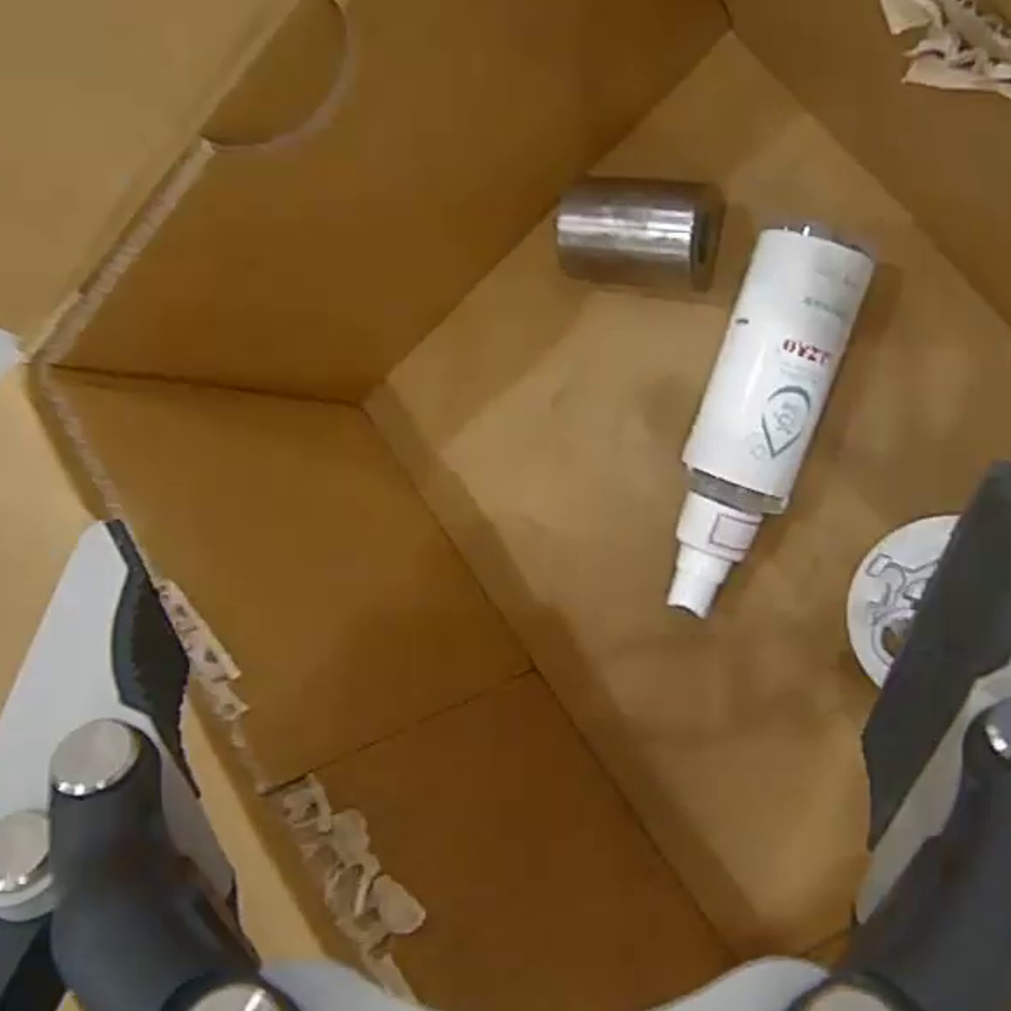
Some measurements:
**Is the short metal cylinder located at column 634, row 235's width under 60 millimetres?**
yes

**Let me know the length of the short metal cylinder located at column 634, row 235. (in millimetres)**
61 millimetres

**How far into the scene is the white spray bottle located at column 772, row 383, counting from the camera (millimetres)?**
269 millimetres

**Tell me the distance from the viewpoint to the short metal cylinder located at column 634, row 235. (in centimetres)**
30.0 centimetres

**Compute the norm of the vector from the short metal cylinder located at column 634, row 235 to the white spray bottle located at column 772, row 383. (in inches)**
3.0 inches

